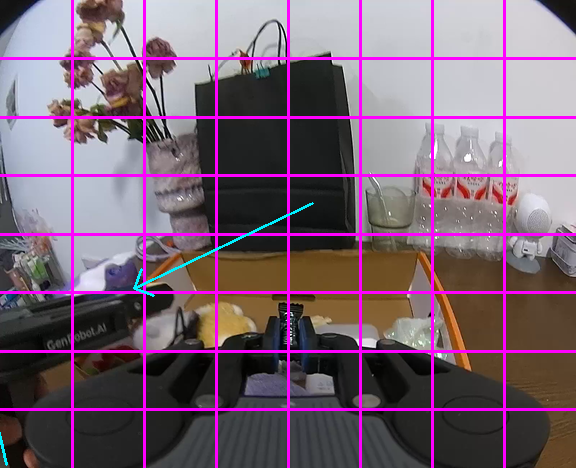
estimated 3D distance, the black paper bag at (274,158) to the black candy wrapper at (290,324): 319 millimeters
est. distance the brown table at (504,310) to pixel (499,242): 166 millimeters
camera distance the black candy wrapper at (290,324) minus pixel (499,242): -243 millimeters
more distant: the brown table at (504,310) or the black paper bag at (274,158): the black paper bag
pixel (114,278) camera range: 334 millimeters
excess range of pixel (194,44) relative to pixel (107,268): 97 millimeters
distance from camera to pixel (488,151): 339 millimeters
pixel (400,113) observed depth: 377 millimeters
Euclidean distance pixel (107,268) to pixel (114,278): 23 millimeters
